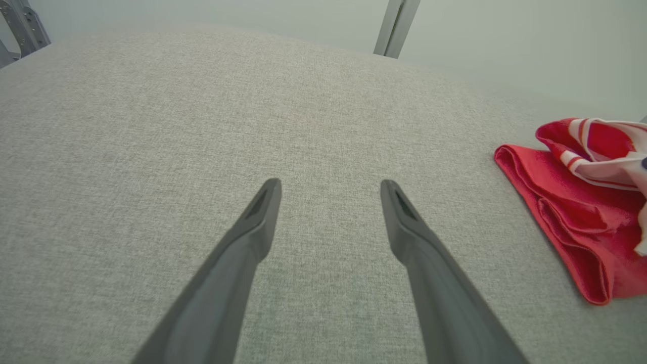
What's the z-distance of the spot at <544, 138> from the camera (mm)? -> 242 millimetres
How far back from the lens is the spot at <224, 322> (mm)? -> 61 millimetres
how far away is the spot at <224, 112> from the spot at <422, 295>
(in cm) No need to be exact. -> 21 centimetres
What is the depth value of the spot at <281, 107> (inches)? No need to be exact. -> 9 inches
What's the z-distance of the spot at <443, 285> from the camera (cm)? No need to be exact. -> 6 centimetres
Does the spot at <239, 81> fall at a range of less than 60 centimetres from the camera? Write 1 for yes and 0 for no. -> 1
